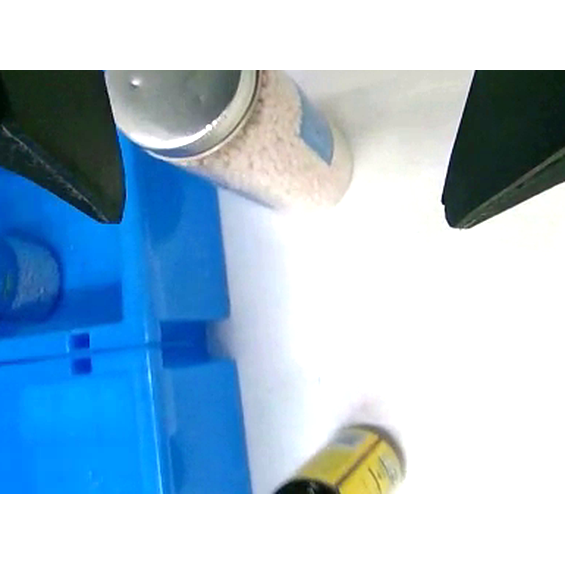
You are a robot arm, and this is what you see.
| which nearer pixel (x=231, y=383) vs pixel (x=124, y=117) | pixel (x=124, y=117) |
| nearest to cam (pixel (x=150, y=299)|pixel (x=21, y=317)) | pixel (x=150, y=299) |
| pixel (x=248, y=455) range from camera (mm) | 343 |
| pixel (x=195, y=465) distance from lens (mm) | 274 |
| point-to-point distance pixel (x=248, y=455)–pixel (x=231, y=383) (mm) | 47 |
